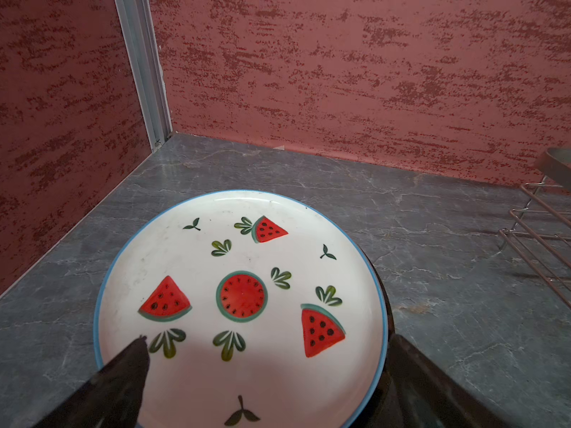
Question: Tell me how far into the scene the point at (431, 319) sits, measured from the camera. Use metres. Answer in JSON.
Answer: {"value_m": 0.232}

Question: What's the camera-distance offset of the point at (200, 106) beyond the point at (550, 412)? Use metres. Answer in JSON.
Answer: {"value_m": 0.240}

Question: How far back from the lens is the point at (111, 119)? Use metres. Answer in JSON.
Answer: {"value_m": 0.346}

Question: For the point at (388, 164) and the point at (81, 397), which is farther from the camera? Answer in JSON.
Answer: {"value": "point at (388, 164)"}

